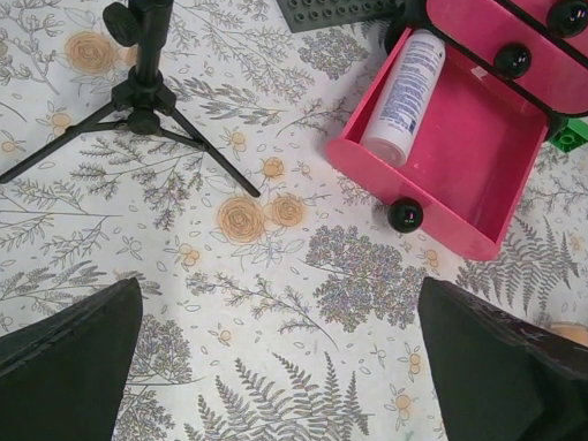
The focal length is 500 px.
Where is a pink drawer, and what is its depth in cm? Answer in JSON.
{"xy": [466, 15], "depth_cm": 41.4}
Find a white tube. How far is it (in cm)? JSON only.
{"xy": [405, 96], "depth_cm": 42.5}
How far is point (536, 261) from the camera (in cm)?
49.3
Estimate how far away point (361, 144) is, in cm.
42.5
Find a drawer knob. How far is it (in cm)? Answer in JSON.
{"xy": [571, 13], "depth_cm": 35.9}
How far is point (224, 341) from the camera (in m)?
0.371
